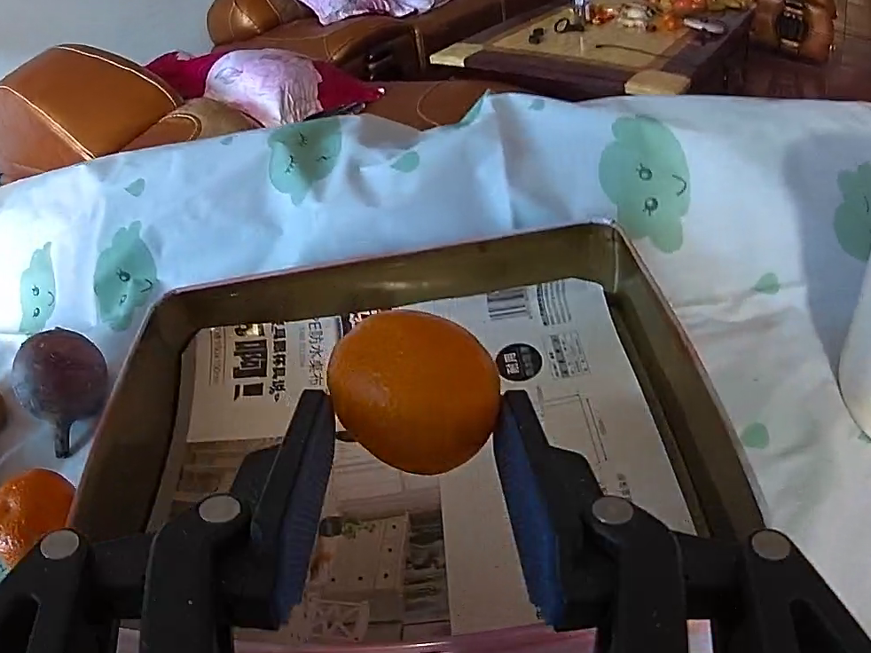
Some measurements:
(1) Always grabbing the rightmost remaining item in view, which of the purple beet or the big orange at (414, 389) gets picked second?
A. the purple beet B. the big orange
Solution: A.
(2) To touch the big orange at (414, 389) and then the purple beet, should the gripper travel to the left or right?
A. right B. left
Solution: B.
